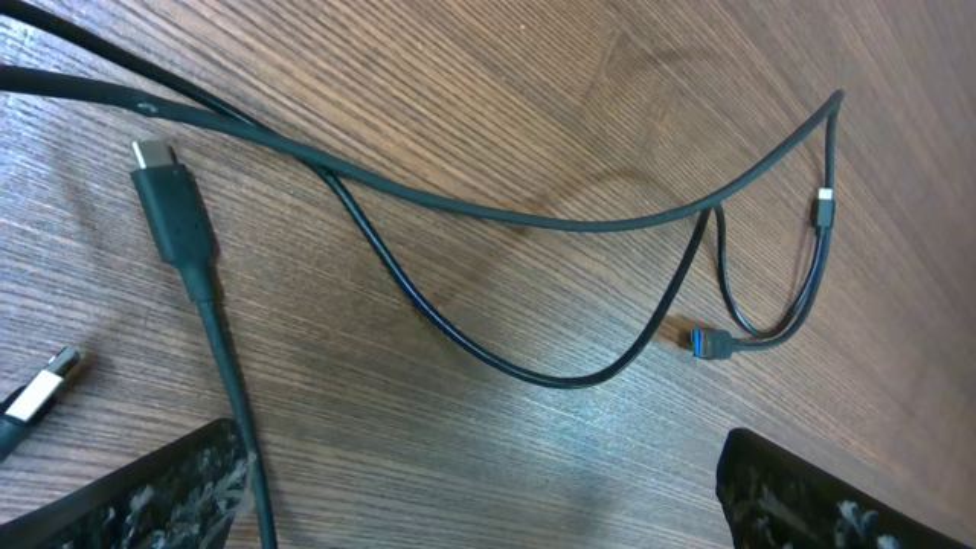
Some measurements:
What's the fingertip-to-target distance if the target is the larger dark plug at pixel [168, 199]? around 9.8 centimeters
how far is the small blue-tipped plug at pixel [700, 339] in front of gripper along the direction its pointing around 12.3 centimeters
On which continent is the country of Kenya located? Africa.
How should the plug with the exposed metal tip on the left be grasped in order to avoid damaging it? By its dark plastic housing, gently.
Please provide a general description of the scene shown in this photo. Several dark cables with connectors are spread across a brown surface with a wood-grain pattern. Some of the cables curve and cross over one another, and a plug with a metal tip lies on the left side. Two dark gripper fingers are visible along the bottom edge.
